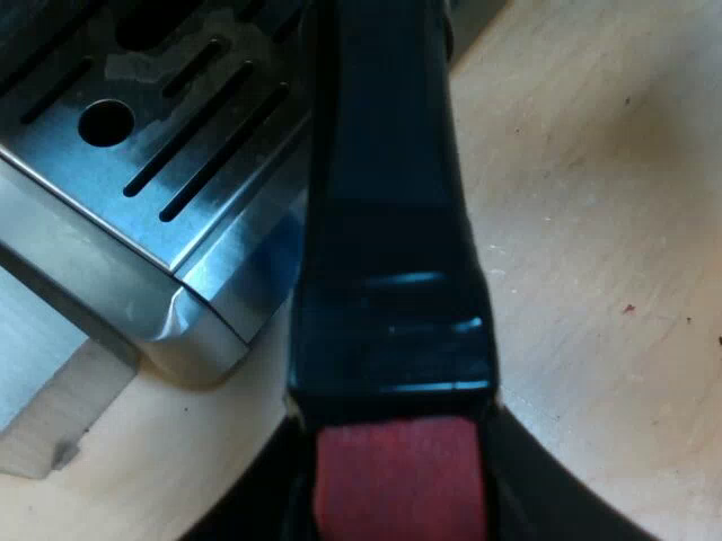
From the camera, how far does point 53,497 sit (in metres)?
0.250

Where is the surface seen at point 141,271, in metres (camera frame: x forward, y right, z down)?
(0.222, -0.074, -0.005)

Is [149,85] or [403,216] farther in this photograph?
[149,85]

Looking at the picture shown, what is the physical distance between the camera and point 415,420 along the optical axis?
3.25 inches

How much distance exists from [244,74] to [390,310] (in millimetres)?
189

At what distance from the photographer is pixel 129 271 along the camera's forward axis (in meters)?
0.222

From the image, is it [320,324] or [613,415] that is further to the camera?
[613,415]

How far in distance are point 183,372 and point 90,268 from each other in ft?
0.155

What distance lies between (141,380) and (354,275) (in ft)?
0.662

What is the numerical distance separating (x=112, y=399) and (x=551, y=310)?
175 mm

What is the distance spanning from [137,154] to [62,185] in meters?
0.026

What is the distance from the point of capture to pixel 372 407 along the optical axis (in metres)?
0.081

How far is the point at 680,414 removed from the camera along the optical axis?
0.869 ft

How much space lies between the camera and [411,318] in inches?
3.34

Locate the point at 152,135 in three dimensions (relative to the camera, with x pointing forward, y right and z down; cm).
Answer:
(23.8, -7.5, -5.3)

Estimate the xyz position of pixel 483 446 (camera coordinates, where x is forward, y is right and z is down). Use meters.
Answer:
(0.092, 0.015, 0.021)

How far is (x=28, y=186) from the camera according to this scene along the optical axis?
232 millimetres

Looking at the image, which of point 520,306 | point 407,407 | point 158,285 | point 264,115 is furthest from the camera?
point 520,306

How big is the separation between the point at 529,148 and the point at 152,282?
176mm

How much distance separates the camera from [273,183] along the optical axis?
235 millimetres

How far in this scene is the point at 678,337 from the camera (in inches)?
10.85

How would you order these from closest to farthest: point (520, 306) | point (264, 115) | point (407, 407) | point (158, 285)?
point (407, 407) → point (158, 285) → point (264, 115) → point (520, 306)

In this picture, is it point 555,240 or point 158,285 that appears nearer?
point 158,285
